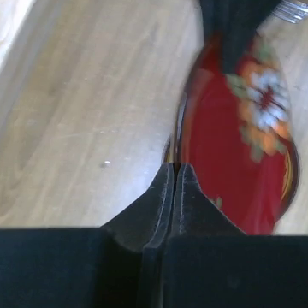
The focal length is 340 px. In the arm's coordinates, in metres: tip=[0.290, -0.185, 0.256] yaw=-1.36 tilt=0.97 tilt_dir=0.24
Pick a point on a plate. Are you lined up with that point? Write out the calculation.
Plate: at (233, 143)
Where the gripper would land if it went straight down: (195, 166)
Gap right in the image ≈ 0.029 m
Gap up in the image ≈ 0.016 m
Image right, in the arm's axes = (cos(yaw), sin(yaw)) = (cos(-1.36), sin(-1.36)) = (0.209, -0.978)
Image up, in the arm's axes = (-sin(yaw), cos(yaw)) = (0.978, 0.209)
Move = gap right · image right + gap up · image up = 0.029 · (0.209, -0.978) + 0.016 · (0.978, 0.209) = (0.022, -0.025) m
Target = tip + move = (0.290, -0.185) + (0.022, -0.025) = (0.312, -0.210) m
Distance to move = √(0.022² + (-0.025)²) = 0.033 m
Lined up (within 0.02 m)? 0.033 ≥ 0.02, so no
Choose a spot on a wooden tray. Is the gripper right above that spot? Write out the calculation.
Wooden tray: at (12, 49)
Where the gripper would land if it went straight down: (195, 166)
Gap right in the image ≈ -0.191 m
Gap up in the image ≈ 0.122 m
Image right, in the arm's axes = (cos(yaw), sin(yaw)) = (cos(-1.36), sin(-1.36)) = (0.209, -0.978)
Image up, in the arm's axes = (-sin(yaw), cos(yaw)) = (0.978, 0.209)
Move = gap right · image right + gap up · image up = -0.191 · (0.209, -0.978) + 0.122 · (0.978, 0.209) = (0.079, 0.212) m
Target = tip + move = (0.290, -0.185) + (0.079, 0.212) = (0.369, 0.027) m
Distance to move = √(0.079² + 0.212²) = 0.226 m
Lined up (within 0.02 m)? 0.226 ≥ 0.02, so no
